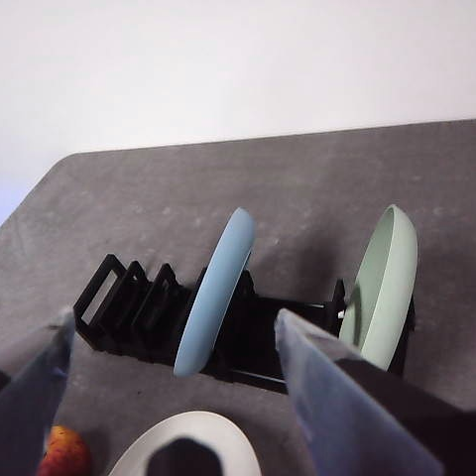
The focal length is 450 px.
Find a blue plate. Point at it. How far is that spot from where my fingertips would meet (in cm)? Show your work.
Where the fingertips would meet: pixel (177, 322), depth: about 13.4 cm
Blue plate: pixel (214, 288), depth: about 40.1 cm
Forward = object depth - fingertip depth = 40.1 - 13.4 = 26.7 cm
Right of the fingertips: about 3.3 cm
Down from the fingertips: about 2.0 cm
Straight-line distance = sqrt(forward^2 + right^2 + down^2) = sqrt(26.7^2 + 3.3^2 + 2.0^2) = 27.0 cm
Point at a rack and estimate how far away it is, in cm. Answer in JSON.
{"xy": [151, 317], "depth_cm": 60.9}
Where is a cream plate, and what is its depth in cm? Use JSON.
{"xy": [229, 433], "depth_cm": 46.0}
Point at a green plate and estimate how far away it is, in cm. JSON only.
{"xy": [383, 283], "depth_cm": 32.4}
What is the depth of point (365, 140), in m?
0.724
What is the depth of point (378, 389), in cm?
8.7
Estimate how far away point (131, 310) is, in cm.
63.2
